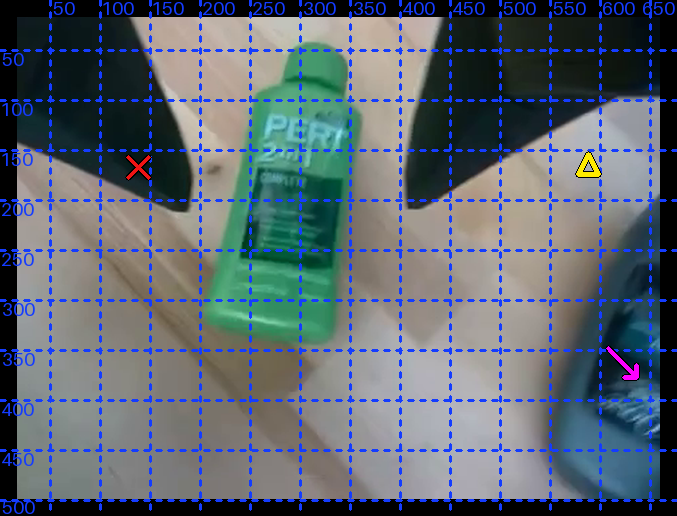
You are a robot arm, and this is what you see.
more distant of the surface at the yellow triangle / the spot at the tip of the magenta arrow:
The surface at the yellow triangle
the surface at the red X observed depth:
9.1cm
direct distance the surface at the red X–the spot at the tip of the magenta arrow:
14.6cm
